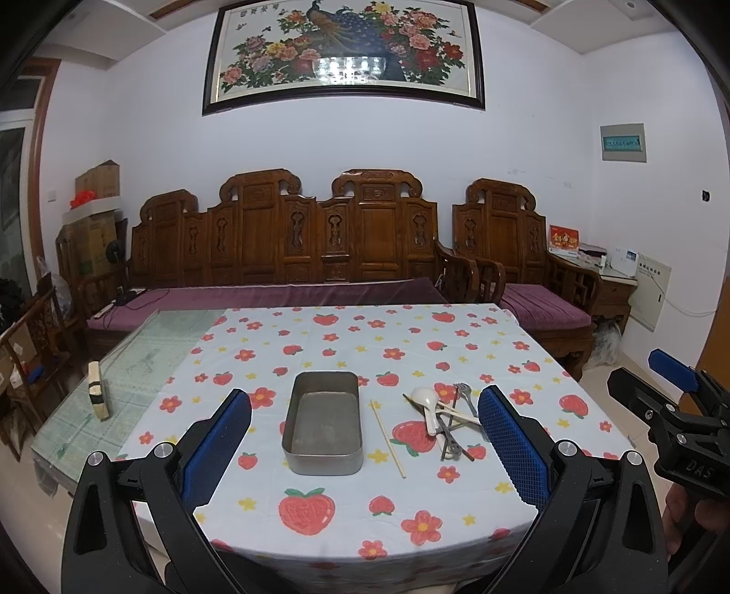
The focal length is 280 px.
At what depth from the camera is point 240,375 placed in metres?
0.607

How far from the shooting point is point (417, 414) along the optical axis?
50.8cm

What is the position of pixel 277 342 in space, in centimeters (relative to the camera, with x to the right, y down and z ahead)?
(-24.2, 9.0, 75.4)

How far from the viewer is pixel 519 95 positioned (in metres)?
1.272

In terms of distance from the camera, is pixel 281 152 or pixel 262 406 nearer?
pixel 262 406

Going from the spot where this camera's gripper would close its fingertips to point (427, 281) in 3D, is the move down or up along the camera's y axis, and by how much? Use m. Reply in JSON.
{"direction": "up", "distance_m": 0.200}

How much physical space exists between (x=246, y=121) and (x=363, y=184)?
0.871m

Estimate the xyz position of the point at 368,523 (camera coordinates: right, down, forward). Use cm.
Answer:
(0.5, 29.1, 30.3)

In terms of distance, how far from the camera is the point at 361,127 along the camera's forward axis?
1399mm

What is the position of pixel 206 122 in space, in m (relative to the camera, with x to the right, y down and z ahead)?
(-1.029, -1.226, 1.304)

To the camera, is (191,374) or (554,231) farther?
(554,231)

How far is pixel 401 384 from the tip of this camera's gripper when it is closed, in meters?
0.489

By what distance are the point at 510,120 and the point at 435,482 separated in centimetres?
200.8

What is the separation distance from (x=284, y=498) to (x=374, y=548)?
149 millimetres

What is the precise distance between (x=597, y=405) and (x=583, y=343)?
0.941 metres

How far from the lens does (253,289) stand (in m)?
1.471

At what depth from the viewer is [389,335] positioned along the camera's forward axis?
2.622ft

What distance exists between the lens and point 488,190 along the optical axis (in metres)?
1.522

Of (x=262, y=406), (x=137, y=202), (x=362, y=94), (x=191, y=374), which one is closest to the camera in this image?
(x=262, y=406)

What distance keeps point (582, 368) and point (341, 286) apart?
161.5 cm

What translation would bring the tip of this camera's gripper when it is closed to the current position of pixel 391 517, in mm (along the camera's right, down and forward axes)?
(38, 253, 182)

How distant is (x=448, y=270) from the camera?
1.381 meters

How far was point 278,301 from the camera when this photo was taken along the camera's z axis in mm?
1327

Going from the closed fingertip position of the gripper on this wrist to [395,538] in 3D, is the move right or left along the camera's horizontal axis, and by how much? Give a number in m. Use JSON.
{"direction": "right", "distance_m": 0.041}

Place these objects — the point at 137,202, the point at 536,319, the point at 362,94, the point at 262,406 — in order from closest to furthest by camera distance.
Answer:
the point at 262,406
the point at 536,319
the point at 362,94
the point at 137,202

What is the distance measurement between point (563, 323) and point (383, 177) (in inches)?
49.19

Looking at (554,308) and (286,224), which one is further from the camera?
(286,224)
